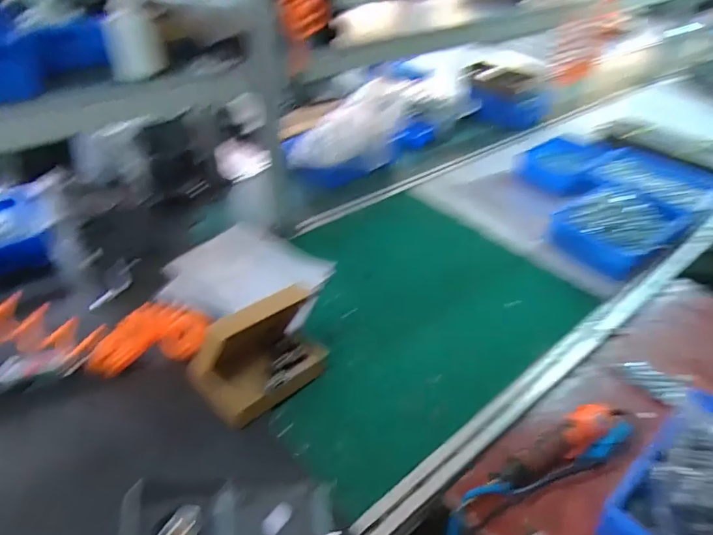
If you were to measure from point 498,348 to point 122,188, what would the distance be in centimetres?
96.5

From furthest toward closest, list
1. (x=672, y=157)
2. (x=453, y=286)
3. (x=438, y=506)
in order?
1. (x=672, y=157)
2. (x=453, y=286)
3. (x=438, y=506)

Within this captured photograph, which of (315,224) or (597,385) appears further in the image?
(315,224)

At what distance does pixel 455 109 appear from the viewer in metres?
1.675

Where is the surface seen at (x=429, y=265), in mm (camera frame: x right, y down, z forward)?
(185, -4, 1145)

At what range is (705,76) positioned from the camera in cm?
194.2

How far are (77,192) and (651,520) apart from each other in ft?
3.910

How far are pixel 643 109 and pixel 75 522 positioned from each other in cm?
229.8

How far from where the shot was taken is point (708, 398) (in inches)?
27.91

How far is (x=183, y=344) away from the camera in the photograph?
74.7cm

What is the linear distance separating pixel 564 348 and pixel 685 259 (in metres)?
0.469

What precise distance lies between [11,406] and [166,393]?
257 mm

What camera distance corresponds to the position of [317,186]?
1.201 meters

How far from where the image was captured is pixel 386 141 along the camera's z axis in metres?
1.305

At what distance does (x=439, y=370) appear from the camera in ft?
3.598

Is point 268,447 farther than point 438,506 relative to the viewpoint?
Yes

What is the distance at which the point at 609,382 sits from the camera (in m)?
0.803

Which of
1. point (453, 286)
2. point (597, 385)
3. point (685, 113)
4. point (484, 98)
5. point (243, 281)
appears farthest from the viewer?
point (685, 113)

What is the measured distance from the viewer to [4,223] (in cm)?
97.5

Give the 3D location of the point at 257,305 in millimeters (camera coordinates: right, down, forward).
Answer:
(-157, 60, 721)

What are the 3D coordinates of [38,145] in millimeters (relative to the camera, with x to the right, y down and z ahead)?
(-776, -298, 1109)

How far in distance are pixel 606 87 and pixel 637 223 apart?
1.442 metres
